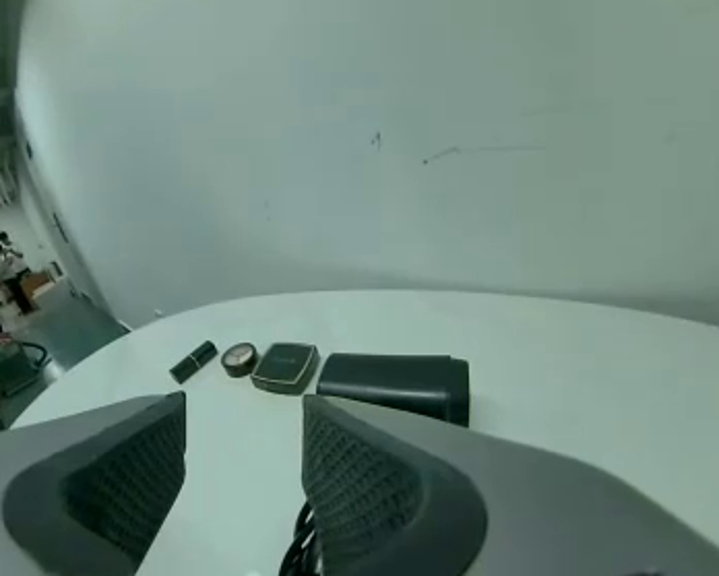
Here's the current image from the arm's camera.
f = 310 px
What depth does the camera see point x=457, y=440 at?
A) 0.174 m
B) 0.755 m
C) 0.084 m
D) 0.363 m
C) 0.084 m
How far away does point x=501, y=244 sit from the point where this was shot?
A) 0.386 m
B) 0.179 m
A) 0.386 m
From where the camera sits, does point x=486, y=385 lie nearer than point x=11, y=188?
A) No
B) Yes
B) Yes
